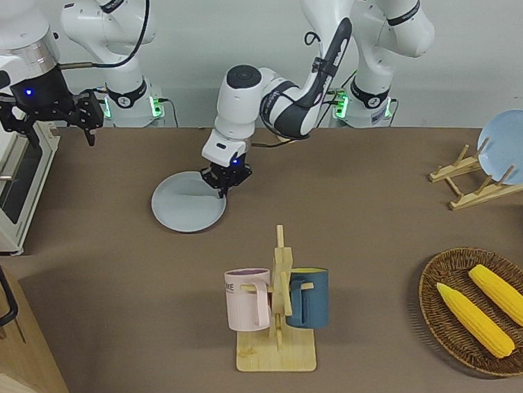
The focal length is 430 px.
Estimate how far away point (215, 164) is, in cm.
99.5
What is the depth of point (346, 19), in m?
0.83
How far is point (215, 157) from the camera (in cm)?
89.8
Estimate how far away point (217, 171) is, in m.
1.01
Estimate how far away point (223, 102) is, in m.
0.85
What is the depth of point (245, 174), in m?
1.05
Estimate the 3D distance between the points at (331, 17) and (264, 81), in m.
0.18
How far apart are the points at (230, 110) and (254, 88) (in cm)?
6.5
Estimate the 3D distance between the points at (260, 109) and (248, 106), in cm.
6.6
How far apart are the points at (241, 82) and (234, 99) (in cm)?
3.6
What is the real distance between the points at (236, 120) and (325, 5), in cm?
27.7
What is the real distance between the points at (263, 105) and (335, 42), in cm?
18.8
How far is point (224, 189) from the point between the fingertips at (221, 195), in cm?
3.1
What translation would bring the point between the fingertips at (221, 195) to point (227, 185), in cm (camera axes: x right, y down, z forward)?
1.7, -2.5, -4.3
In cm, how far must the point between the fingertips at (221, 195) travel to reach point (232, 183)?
5.5
